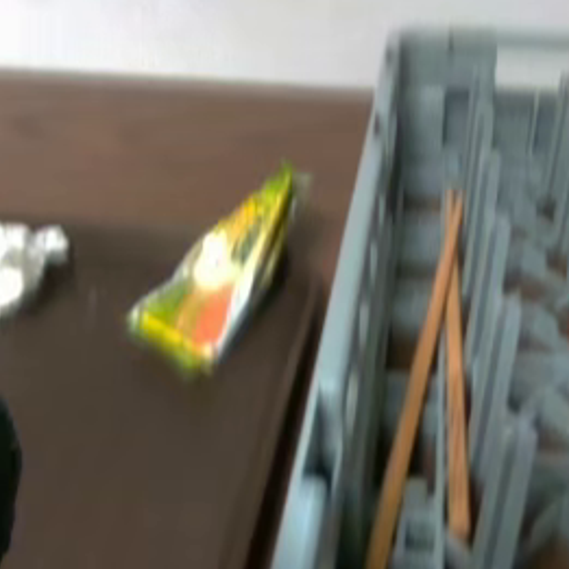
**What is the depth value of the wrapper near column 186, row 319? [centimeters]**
It's about 34.8 centimeters away.

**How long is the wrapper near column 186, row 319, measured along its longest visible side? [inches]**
Approximately 3.8 inches.

